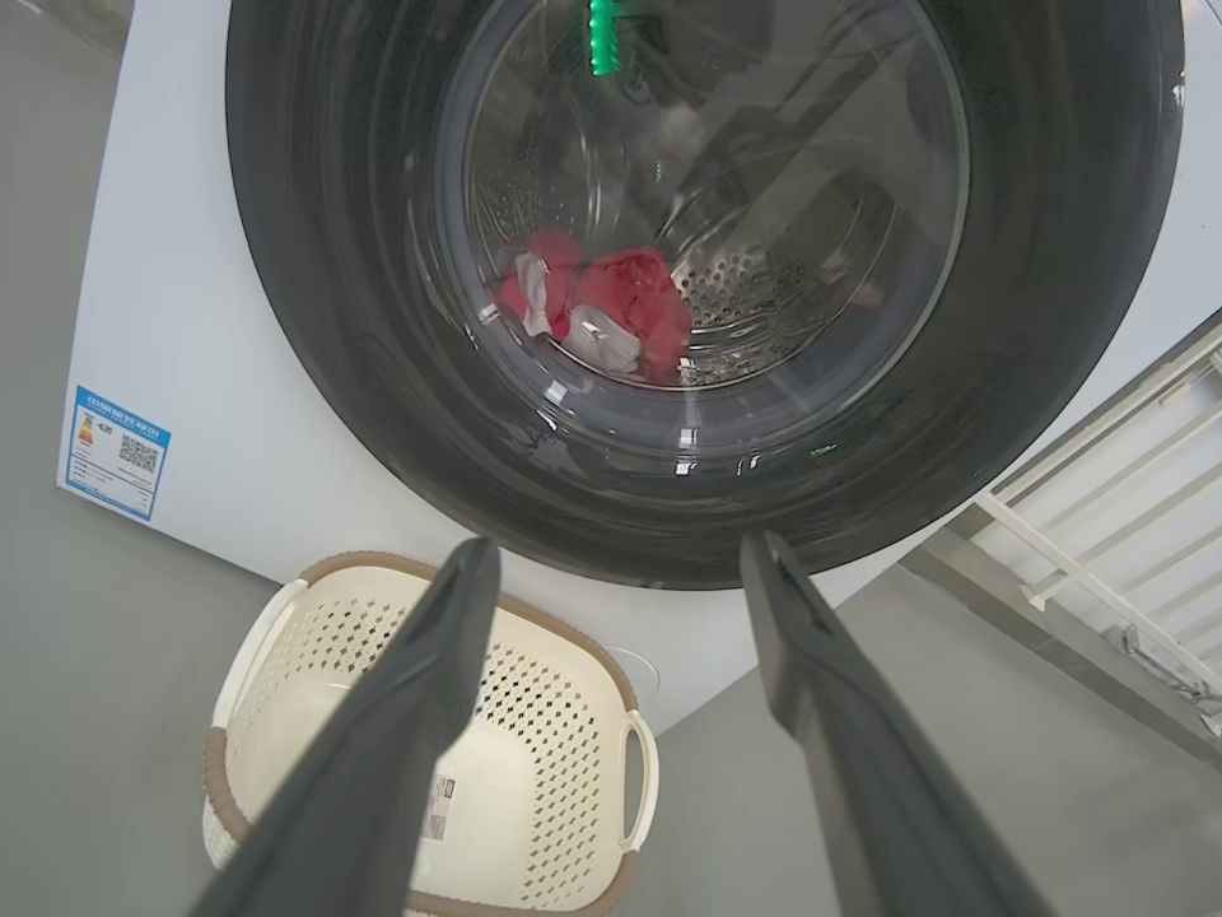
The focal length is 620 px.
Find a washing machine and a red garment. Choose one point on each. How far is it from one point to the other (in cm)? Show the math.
Washing machine: pixel (898, 208), depth ≈ 37.1 cm
Red garment: pixel (625, 284), depth ≈ 48.3 cm
Offset in the image plane ≈ 16.9 cm
Depth offset = 48.3 − 37.1 = 11.2 cm
Straight-line distance = √(offset in the image plane² + depth offset²) = √(16.9² + 11.2²) = 20.3 cm
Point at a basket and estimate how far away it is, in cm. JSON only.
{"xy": [530, 848], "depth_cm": 53.5}
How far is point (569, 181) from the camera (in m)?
0.43
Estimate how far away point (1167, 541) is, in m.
1.52
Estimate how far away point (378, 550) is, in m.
0.52
